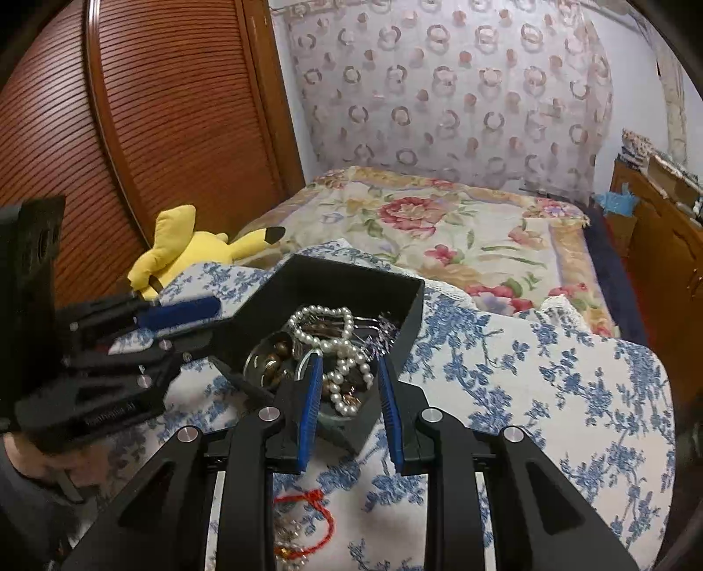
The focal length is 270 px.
camera range to the spot at pixel (x=346, y=99): 1.62 m
measured depth of the spot at pixel (x=506, y=145): 1.39 m
distance from the spot at pixel (x=506, y=145) to the spot at pixel (x=338, y=350): 1.91 m
the spot at pixel (x=431, y=382) vs the spot at pixel (x=307, y=135) nearer: the spot at pixel (x=431, y=382)
